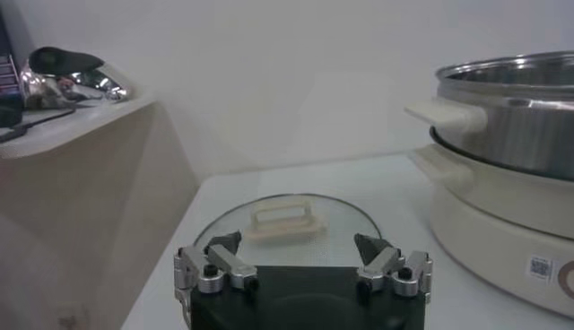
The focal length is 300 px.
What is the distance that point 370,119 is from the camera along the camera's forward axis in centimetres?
66.3

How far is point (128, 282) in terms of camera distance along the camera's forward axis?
83.8 cm

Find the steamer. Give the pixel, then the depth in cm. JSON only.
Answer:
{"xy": [511, 108], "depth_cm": 24.7}

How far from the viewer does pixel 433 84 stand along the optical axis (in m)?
0.634

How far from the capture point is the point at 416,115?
1.020 feet

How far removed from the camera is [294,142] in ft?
2.235

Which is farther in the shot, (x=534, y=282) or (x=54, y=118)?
(x=54, y=118)

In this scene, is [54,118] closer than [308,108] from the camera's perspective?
Yes

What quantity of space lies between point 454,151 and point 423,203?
203 millimetres

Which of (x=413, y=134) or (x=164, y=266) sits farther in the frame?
(x=413, y=134)

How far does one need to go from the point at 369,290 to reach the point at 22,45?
2.629 feet

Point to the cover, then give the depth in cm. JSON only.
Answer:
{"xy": [278, 230], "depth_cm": 41.6}

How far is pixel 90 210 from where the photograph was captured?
74.4 cm

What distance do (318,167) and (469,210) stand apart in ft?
1.224

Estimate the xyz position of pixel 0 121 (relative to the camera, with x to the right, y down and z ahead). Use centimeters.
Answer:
(-39.7, -6.1, 40.3)

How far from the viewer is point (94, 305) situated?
872 mm

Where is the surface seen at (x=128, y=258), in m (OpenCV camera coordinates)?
(-0.439, 0.254, 0.805)

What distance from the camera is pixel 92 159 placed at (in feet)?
2.274

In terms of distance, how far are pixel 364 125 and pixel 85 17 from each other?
0.616 meters
